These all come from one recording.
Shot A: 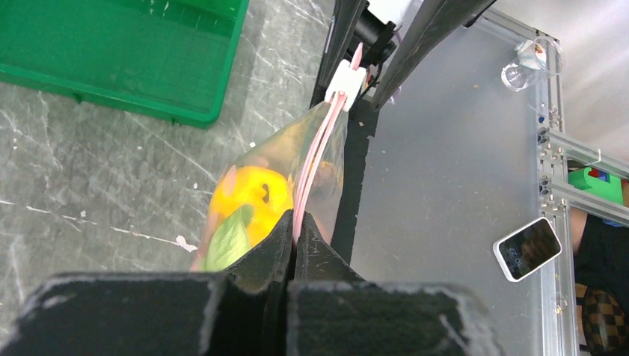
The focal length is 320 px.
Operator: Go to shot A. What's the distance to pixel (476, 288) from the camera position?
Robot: 55.5 centimetres.
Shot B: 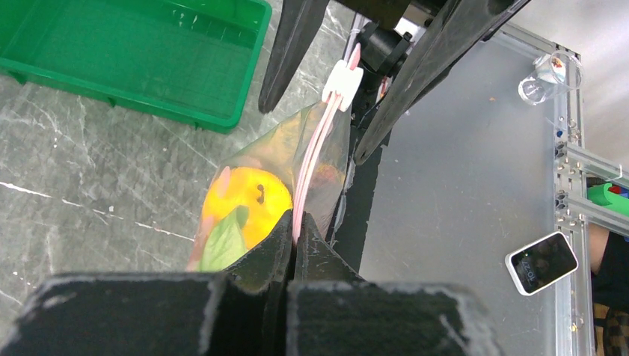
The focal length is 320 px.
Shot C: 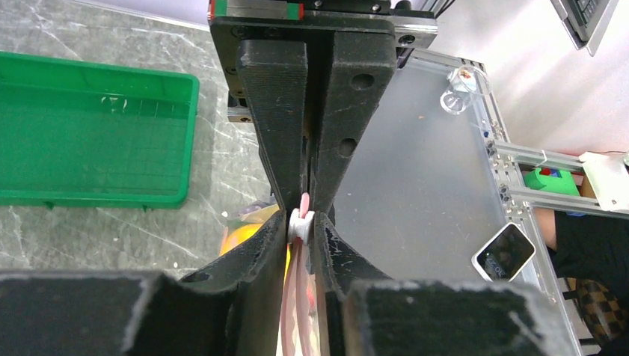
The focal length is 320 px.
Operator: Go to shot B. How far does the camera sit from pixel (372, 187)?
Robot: 55.6 centimetres.
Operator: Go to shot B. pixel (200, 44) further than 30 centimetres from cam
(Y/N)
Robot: Y.
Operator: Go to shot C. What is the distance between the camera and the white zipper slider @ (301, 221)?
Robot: 14.4 centimetres.
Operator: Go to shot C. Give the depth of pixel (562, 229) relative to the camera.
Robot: 87.4 centimetres.
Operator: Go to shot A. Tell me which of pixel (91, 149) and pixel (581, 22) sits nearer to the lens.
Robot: Pixel (91, 149).
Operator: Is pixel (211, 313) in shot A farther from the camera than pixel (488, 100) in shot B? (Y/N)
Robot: N.
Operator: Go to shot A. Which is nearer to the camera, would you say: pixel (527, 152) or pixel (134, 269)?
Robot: Pixel (134, 269).
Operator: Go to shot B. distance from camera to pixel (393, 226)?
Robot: 54.7 centimetres.
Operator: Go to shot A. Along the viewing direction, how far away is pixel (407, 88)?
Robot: 63.0 centimetres.
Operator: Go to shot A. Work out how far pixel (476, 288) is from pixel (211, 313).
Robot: 62.4 centimetres.
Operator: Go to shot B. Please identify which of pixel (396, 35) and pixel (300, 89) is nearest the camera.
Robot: Pixel (396, 35).
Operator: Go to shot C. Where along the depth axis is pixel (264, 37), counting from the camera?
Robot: 10.5 centimetres.
